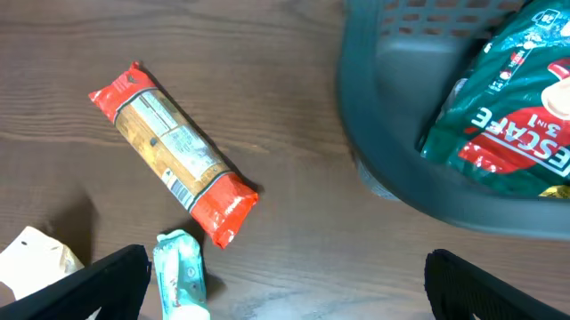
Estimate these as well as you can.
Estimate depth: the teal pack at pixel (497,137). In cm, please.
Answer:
31.8 centimeters
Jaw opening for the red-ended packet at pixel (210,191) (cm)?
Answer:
8.1 centimeters
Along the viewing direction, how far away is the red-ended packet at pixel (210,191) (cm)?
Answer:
37.3 centimeters
